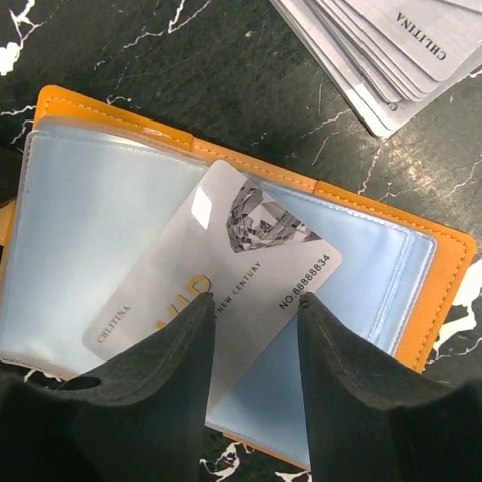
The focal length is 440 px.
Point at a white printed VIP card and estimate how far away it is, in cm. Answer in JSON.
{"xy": [234, 250], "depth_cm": 14.7}
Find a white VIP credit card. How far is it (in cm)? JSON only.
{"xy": [436, 30], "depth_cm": 11.9}
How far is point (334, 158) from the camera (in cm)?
14.7
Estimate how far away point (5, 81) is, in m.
0.154
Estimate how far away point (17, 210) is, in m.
0.149
